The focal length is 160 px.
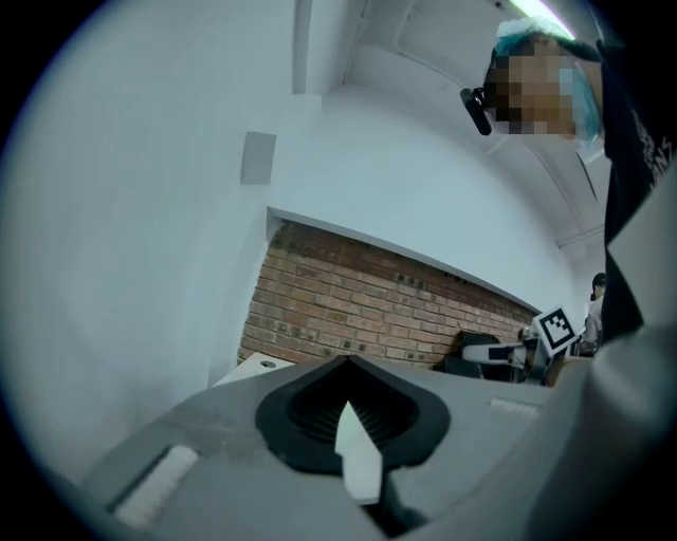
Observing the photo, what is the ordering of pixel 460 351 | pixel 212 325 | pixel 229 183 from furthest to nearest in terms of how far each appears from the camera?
1. pixel 460 351
2. pixel 229 183
3. pixel 212 325

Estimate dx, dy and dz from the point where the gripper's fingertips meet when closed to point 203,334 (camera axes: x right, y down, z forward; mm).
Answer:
(-494, 157, 330)

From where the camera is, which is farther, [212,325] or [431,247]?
[431,247]

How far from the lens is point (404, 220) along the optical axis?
73.3cm

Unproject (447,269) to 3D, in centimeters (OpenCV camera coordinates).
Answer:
(60.3, -2.8, 81.0)

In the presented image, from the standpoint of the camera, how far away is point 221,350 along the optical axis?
53.0cm

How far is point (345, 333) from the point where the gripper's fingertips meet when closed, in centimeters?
68.1

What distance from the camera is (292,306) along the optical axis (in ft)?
2.404

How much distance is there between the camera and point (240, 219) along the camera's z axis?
57.1 centimetres

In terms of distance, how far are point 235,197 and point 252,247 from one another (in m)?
0.242

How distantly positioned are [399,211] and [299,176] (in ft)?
1.683

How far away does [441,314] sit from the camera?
856 mm

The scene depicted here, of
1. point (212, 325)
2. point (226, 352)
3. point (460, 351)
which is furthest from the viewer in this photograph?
point (460, 351)

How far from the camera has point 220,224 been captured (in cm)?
54.7

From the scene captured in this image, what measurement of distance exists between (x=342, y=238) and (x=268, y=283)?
44.4 cm

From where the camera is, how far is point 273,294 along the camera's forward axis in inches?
28.70

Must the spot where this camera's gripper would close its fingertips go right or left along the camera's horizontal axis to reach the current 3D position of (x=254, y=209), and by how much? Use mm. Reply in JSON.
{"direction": "left", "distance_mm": 371}

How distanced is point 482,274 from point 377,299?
2.245 ft

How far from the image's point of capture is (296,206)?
66.1cm

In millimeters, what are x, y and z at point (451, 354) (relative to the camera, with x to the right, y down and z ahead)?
(646, 472, 779)

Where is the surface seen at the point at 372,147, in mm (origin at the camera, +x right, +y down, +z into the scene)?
(182, -749, 781)

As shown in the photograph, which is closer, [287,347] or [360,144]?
[287,347]

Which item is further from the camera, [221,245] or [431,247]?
[431,247]

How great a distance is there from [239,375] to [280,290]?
41.1cm

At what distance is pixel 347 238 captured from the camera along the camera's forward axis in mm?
842

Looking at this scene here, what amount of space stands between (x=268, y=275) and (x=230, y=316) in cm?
26.1

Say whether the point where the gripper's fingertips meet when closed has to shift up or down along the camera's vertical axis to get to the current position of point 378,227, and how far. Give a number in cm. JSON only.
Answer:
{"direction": "up", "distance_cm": 27.0}
